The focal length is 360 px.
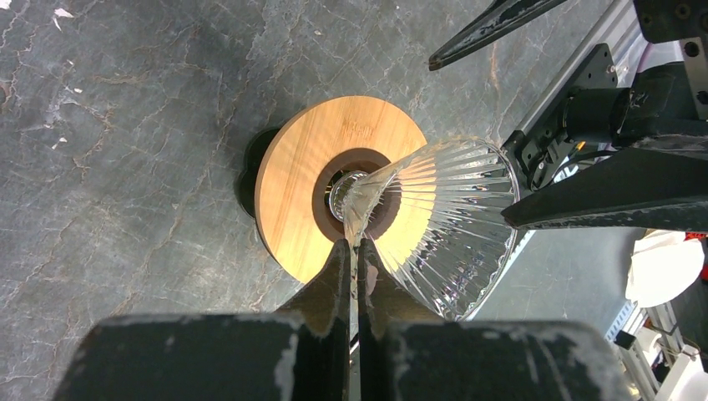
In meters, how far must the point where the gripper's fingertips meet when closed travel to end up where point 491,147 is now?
0.074

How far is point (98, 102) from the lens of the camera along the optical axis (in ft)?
0.730

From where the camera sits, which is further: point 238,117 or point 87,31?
point 238,117

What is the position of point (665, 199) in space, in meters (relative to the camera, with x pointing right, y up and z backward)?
(0.099, 0.001, -0.116)

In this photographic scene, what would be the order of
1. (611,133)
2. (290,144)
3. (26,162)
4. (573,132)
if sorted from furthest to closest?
(573,132) → (611,133) → (26,162) → (290,144)

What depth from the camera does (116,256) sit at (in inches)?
9.65

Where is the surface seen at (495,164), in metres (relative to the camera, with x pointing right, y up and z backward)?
(0.063, 0.017, -0.167)

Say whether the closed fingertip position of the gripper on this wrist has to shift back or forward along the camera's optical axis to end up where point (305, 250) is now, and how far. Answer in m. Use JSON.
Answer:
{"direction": "forward", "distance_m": 0.057}

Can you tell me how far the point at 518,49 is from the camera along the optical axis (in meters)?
0.392

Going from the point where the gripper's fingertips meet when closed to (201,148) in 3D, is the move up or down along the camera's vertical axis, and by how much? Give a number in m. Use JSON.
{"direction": "up", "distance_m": 0.057}

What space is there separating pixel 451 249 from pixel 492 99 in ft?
0.816

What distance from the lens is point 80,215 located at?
9.07 inches

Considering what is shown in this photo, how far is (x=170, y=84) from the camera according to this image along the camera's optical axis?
240 millimetres

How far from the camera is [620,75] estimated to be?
0.498 metres

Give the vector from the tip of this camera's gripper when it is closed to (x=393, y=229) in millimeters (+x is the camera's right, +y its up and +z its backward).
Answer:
(22, 2, -69)

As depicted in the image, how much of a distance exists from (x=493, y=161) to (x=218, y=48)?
7.89 inches

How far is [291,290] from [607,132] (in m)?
0.380

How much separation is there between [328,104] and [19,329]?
0.793 feet

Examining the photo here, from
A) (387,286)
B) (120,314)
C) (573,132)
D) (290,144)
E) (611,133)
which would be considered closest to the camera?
(387,286)

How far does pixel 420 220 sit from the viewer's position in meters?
0.214

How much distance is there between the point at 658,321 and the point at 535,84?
629 mm

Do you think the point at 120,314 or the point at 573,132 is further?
the point at 573,132

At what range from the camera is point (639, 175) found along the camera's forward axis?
129 mm

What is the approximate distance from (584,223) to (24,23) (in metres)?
0.298

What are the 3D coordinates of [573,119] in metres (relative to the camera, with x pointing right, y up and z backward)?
(0.255, 0.098, -0.426)

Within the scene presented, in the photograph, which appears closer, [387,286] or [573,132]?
[387,286]

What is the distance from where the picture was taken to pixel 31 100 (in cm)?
20.8
